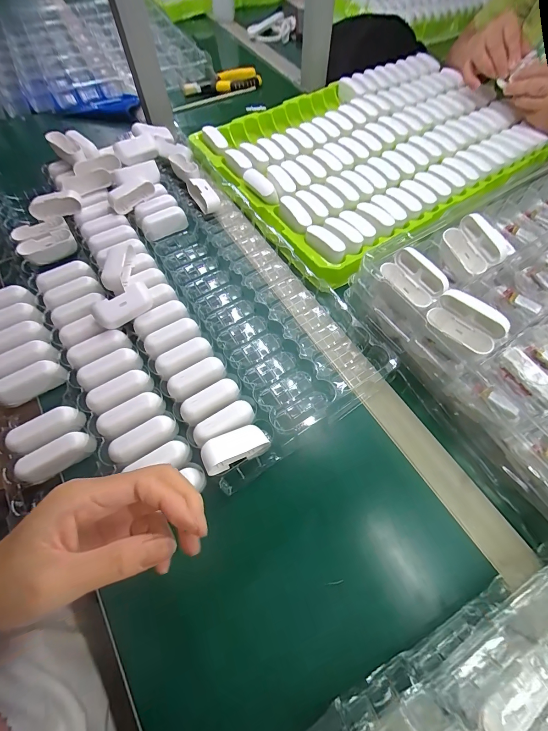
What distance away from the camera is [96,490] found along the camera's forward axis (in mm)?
187

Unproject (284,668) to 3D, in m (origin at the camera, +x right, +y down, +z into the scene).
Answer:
(0.009, 0.249, 0.252)

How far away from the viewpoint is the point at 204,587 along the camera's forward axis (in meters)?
0.281

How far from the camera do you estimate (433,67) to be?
0.638 m

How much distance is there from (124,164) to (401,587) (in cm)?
64.4

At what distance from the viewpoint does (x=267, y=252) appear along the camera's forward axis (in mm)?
449

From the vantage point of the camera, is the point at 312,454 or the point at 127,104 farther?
the point at 127,104

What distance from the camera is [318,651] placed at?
0.834 ft

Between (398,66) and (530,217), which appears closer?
(530,217)

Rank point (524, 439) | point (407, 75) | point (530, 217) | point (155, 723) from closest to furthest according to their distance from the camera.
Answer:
point (155, 723), point (524, 439), point (530, 217), point (407, 75)

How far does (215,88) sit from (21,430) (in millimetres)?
735

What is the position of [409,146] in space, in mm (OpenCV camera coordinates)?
(225, -360, 514)

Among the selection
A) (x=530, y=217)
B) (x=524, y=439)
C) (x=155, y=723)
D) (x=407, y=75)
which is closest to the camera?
(x=155, y=723)

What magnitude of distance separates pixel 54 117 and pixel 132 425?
70.1 centimetres

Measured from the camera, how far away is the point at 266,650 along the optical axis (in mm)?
260

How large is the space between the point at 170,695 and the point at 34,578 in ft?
0.586

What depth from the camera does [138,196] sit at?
45.1cm

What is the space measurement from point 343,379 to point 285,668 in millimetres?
264

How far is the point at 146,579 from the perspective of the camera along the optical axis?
0.904 ft

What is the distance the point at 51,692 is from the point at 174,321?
351mm

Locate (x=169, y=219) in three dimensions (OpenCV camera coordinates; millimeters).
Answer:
(-147, -206, 454)

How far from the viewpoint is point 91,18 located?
741 mm

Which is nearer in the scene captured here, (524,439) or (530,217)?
(524,439)
